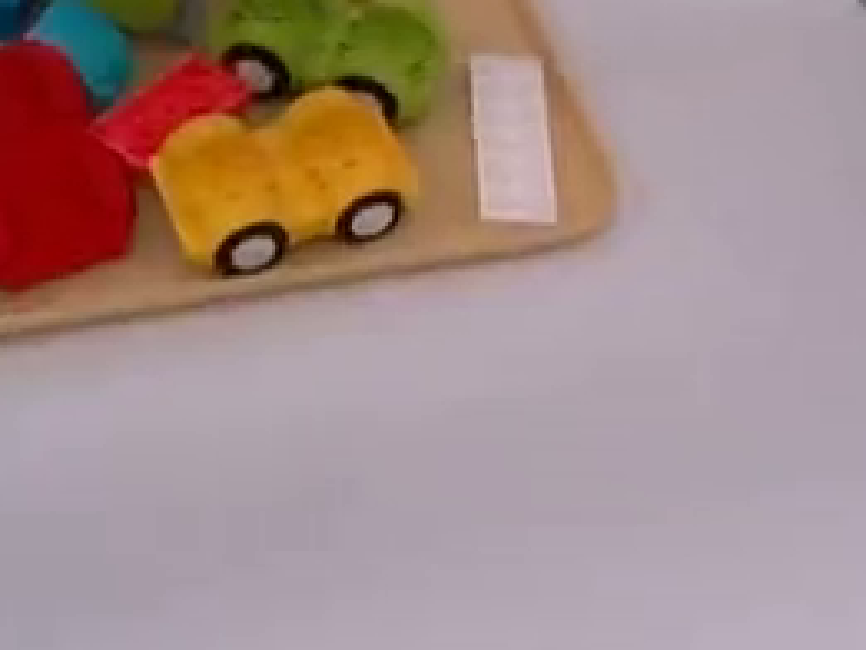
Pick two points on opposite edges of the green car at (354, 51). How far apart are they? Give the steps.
True size ≈ 9.8 cm
Edges: (213, 23), (441, 69)
Apparent size = √((441 − 213)² + (69 − 23)²) = 233 px
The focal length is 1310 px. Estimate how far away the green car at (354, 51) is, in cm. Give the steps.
Depth = focal length × true size ÷ apparent size = 1310 × 9.8 ÷ 233 = 55.1 cm
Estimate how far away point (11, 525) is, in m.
0.420
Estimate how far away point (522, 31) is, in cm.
60.4
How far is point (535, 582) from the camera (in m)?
0.433
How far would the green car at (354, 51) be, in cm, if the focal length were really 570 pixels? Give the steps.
Depth = focal length × true size ÷ apparent size = 570 × 9.8 ÷ 233 = 24.0 cm
